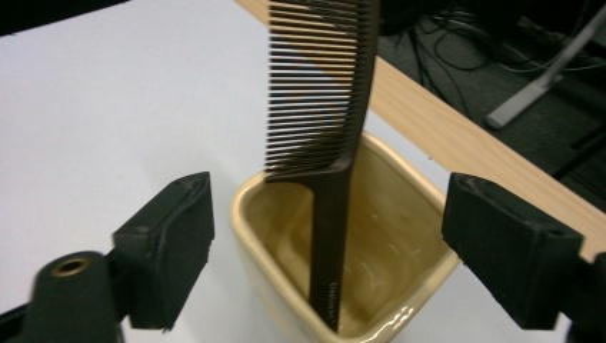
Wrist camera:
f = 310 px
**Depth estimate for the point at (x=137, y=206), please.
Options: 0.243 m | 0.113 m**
0.243 m

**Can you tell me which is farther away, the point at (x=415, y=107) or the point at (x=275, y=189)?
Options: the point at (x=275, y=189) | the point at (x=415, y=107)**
the point at (x=415, y=107)

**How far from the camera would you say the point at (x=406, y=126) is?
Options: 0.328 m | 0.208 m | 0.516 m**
0.328 m

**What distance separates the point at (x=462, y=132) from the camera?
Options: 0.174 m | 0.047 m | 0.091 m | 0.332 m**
0.332 m

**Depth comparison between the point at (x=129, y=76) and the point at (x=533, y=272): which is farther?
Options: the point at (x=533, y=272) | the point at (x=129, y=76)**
the point at (x=129, y=76)

